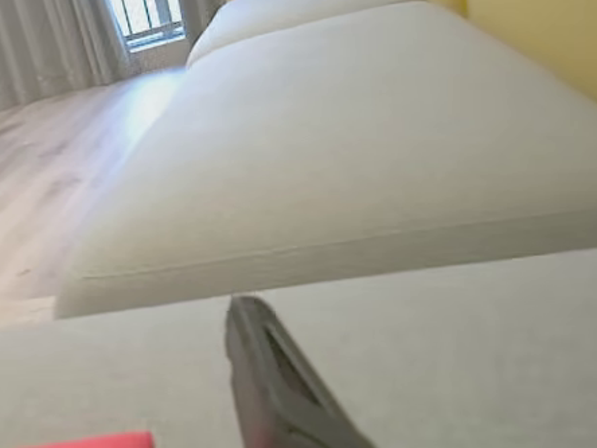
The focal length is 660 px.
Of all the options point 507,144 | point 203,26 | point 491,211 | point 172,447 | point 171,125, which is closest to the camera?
point 172,447

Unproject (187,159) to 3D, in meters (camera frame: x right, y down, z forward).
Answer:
(-0.124, -0.075, 0.767)

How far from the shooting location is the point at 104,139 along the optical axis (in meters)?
2.49

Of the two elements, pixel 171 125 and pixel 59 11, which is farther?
pixel 59 11

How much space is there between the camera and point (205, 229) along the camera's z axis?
0.61 meters

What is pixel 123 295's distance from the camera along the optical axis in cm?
58.9

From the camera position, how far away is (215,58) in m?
1.39

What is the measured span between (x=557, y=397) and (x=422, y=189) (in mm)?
317

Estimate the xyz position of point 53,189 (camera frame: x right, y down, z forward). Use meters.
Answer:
(-0.764, -0.120, 2.021)

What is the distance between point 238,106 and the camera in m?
0.94

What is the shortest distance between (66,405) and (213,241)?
11.30 inches

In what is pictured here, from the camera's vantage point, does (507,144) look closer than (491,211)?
No

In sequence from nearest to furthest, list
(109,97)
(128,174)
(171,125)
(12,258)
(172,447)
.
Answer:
1. (172,447)
2. (128,174)
3. (171,125)
4. (12,258)
5. (109,97)

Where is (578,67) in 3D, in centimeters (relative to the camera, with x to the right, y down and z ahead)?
(30.9, -17.8, 90.4)

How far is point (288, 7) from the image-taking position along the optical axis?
71.91 inches

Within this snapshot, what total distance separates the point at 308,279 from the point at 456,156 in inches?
6.71

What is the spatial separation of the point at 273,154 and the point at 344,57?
0.43 metres

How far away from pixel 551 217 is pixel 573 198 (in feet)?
0.07

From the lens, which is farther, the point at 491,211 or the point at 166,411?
the point at 491,211

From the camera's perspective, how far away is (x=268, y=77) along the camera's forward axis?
1067 mm

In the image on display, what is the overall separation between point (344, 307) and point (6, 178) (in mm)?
2159

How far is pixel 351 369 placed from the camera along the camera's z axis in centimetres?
34.0

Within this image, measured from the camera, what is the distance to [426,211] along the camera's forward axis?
589 mm
